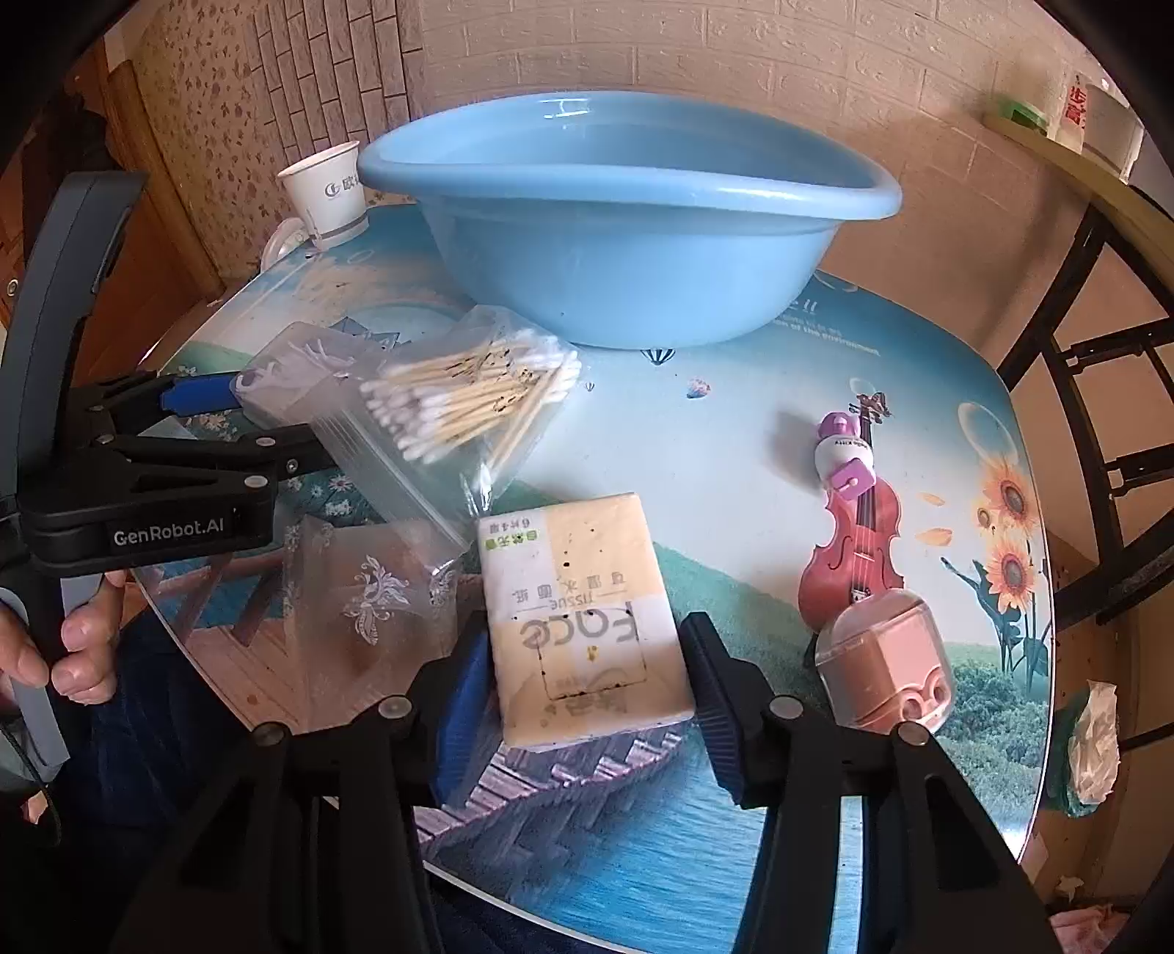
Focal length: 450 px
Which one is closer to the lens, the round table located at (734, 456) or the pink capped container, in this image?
the pink capped container

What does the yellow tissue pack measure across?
4.5cm

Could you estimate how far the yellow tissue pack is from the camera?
10.8cm

